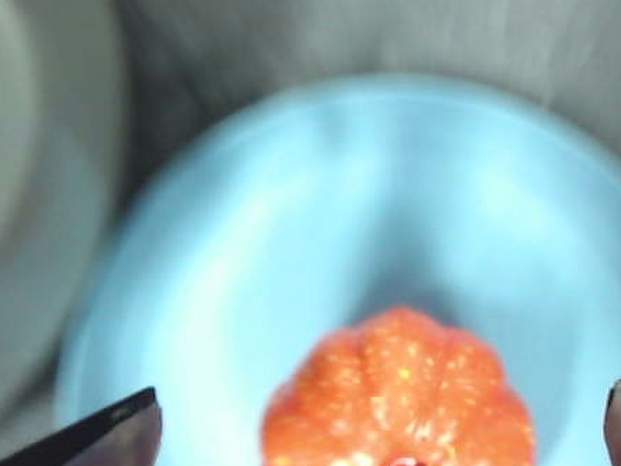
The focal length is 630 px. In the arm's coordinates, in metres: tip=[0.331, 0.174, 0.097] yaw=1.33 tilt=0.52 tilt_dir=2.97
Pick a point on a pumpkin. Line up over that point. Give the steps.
Pumpkin: at (399, 455)
Going straight down, the gripper lands at: (389, 400)
Error right in the image: about 0.002 m
Error up in the image: about -0.014 m
Image right, in the arm's axes = (cos(yaw), sin(yaw)) = (cos(1.33), sin(1.33)) = (0.238, 0.971)
Image up, in the arm's axes = (-sin(yaw), cos(yaw)) = (-0.971, 0.238)
Move = error right * image right + error up * image up = 0.002 * (0.238, 0.971) + (-0.014) * (-0.971, 0.238) = (0.014, -0.001) m
Target = tip + move = (0.331, 0.174) + (0.014, -0.001) = (0.345, 0.173) m
Distance to move = sqrt(0.014^2 + (-0.001)^2) = 0.014 m
Lined up before the move (within 0.02 m)? 0.014 < 0.02, so yes
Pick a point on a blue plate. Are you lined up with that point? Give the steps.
Blue plate: at (278, 228)
Going straight down, the gripper lands at: (389, 400)
Error right in the image: about -0.041 m
Error up in the image: about 0.057 m
Image right, in the arm's axes = (cos(yaw), sin(yaw)) = (cos(1.33), sin(1.33)) = (0.238, 0.971)
Image up, in the arm's axes = (-sin(yaw), cos(yaw)) = (-0.971, 0.238)
Move = error right * image right + error up * image up = -0.041 * (0.238, 0.971) + 0.057 * (-0.971, 0.238) = (-0.065, -0.026) m
Target = tip + move = (0.331, 0.174) + (-0.065, -0.026) = (0.266, 0.148) m
Distance to move = sqrt((-0.065)^2 + (-0.026)^2) = 0.070 m
Lined up (within 0.02 m)? 0.070 >= 0.02, so no
